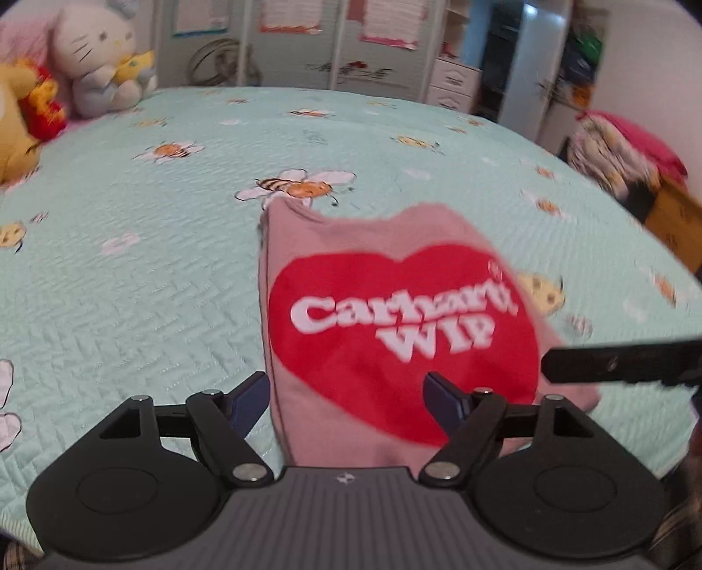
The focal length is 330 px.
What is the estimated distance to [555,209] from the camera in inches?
23.75

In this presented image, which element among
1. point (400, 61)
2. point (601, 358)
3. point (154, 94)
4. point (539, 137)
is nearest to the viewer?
point (601, 358)

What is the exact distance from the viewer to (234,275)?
0.964ft

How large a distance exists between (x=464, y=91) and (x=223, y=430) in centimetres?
282.1

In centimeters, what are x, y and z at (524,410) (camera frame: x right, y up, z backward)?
(5.6, -3.5, -8.7)

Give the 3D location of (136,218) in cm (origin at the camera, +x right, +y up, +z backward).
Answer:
(-26.6, 10.0, -34.5)

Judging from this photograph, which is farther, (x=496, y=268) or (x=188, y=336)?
(x=496, y=268)

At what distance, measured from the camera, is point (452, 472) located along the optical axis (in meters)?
0.06

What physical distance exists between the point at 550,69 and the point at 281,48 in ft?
7.22

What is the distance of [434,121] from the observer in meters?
1.08

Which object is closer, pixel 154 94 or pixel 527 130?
pixel 154 94

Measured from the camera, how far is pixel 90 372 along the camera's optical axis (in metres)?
0.18

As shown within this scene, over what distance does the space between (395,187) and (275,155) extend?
228 mm

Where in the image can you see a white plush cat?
(97, 57)

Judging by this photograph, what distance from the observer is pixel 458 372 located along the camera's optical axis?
8.52 inches

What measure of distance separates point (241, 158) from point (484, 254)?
0.44 meters

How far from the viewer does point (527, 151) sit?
103.9 centimetres

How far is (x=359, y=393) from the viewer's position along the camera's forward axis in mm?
200
